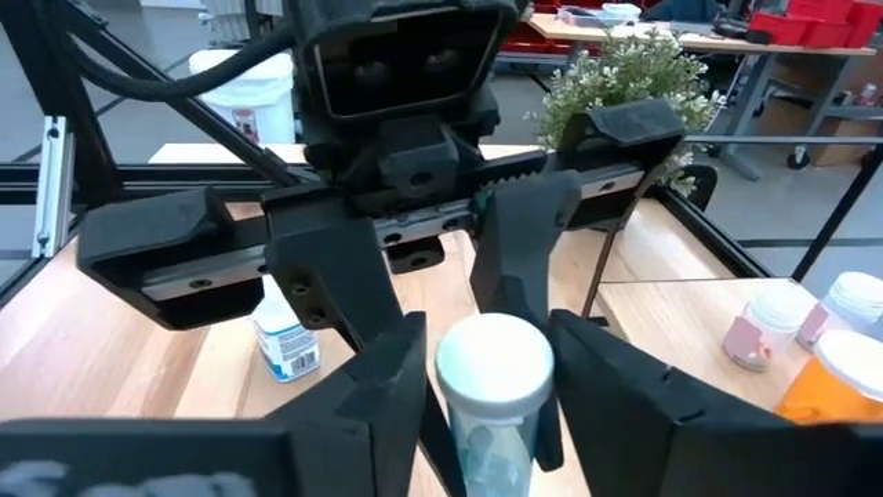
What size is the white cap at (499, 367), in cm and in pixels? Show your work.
Actual size ≈ 2.6 cm
Edge pixels: (436, 367), (552, 367)
Size in pixels = 552 - 436 = 116 px
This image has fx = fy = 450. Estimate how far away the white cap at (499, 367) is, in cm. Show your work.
Depth = focal length · actual size / size in pixels = 450 · 2.6 / 116 = 10.1 cm
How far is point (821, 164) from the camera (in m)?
2.855
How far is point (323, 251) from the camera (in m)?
0.120
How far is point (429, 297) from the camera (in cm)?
43.5
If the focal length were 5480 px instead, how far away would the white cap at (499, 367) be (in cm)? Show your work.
Depth = focal length · actual size / size in pixels = 5480 · 2.6 / 116 = 122.8 cm
